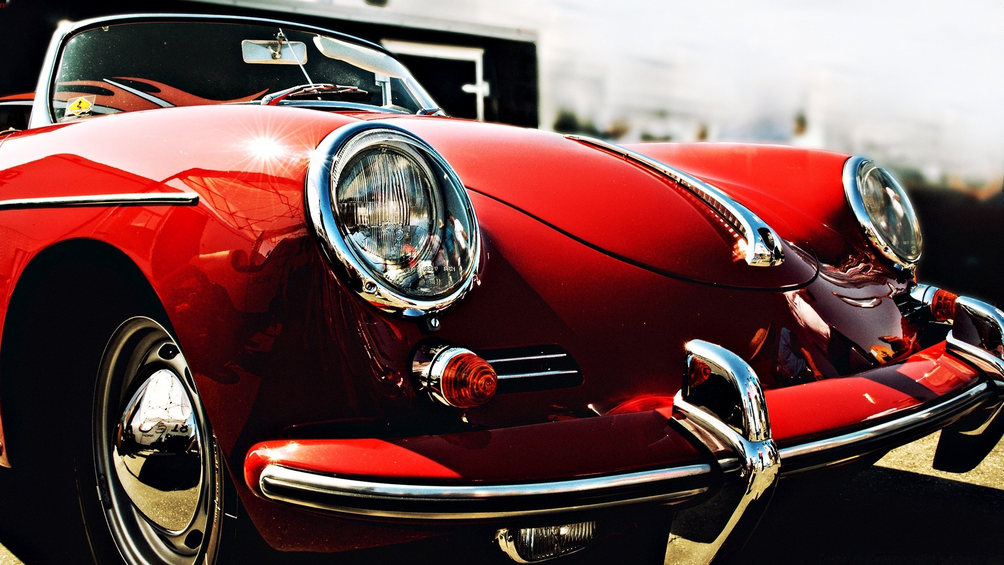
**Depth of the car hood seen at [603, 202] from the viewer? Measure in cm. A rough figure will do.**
It's roughly 202 cm from the lens.

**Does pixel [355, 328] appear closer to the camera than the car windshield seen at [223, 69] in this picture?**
Yes.

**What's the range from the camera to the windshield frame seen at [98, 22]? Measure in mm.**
The depth is 2602 mm.

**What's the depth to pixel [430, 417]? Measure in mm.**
1632 mm, roughly.

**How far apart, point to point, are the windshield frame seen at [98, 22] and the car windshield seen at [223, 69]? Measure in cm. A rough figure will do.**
About 29 cm.

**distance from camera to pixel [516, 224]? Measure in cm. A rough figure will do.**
Somewhere near 188 cm.

